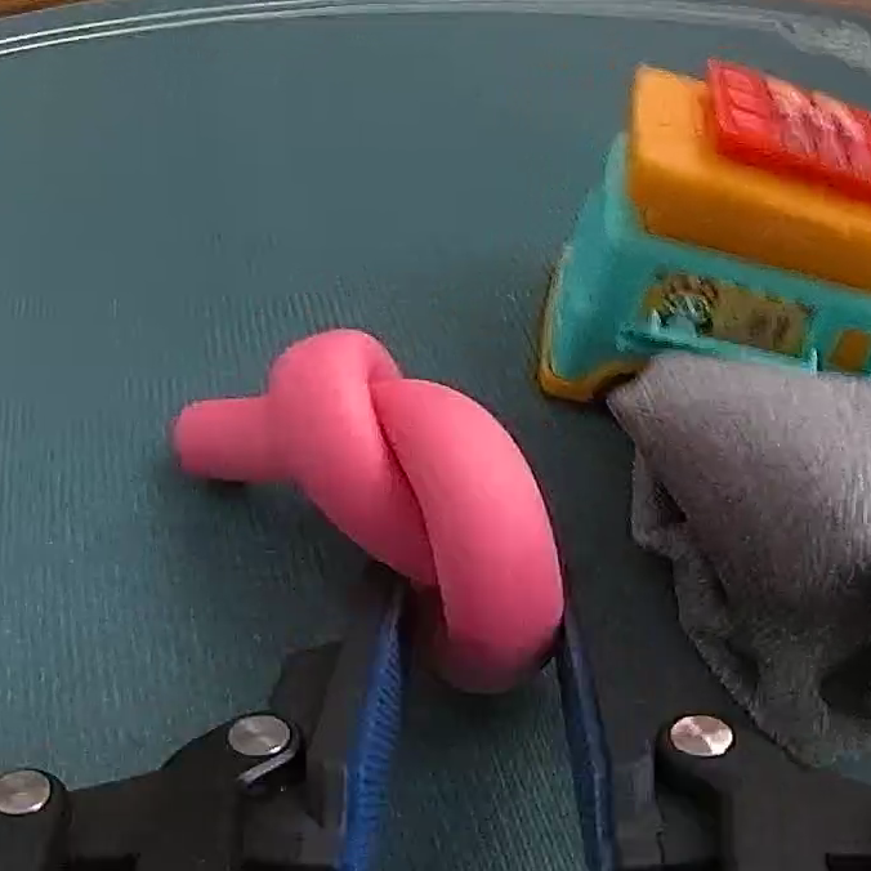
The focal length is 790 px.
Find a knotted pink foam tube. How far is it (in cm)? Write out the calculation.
Location: (409, 469)
Opposite edges: (266, 384), (559, 620)
Size in pixels = sqrt((559 - 266)^2 + (620 - 384)^2) = 376 px
Actual size ≈ 5.1 cm
Distance from the camera = focal length * actual size / size in pixels = 790 * 5.1 / 376 = 10.7 cm
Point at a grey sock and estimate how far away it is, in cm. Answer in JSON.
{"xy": [845, 532], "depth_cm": 9.8}
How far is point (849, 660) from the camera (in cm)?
10.6
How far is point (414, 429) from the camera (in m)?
0.10
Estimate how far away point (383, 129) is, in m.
0.23
